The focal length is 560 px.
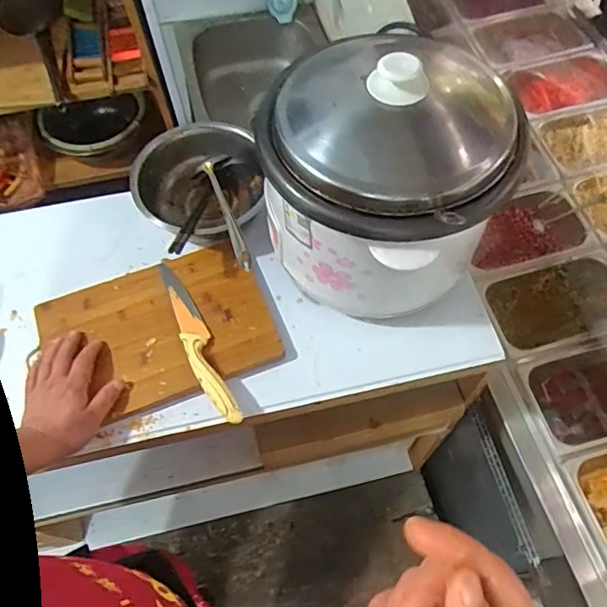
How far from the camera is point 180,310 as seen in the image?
0.759 metres

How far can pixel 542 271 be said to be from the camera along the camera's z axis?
103.6 centimetres

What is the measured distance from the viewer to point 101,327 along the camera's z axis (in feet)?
2.443

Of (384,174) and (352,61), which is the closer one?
(384,174)

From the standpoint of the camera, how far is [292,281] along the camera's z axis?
806mm

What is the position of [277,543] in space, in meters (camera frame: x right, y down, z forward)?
(-0.063, 0.587, 1.363)

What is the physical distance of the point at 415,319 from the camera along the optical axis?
2.500ft

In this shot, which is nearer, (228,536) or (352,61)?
(352,61)

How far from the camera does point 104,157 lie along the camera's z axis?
1.595 m

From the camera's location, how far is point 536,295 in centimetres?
103.1

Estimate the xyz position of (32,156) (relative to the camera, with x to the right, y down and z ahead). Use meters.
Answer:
(-0.768, -0.417, 1.578)

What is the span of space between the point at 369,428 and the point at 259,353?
0.253m

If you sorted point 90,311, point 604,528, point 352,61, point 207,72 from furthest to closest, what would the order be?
point 207,72
point 604,528
point 90,311
point 352,61

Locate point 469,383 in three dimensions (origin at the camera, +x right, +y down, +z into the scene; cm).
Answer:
(23.7, 11.4, 79.7)

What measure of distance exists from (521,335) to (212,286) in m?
0.574

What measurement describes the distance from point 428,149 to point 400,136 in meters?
0.034

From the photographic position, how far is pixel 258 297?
76.9 cm

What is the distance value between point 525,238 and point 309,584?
93.8 centimetres

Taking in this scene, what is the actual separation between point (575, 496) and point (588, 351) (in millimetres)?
249

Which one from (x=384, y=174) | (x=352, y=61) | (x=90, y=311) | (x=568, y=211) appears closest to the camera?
(x=384, y=174)

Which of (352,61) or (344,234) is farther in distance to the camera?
(352,61)

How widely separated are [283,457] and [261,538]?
588mm

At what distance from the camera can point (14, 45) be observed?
1.398 metres
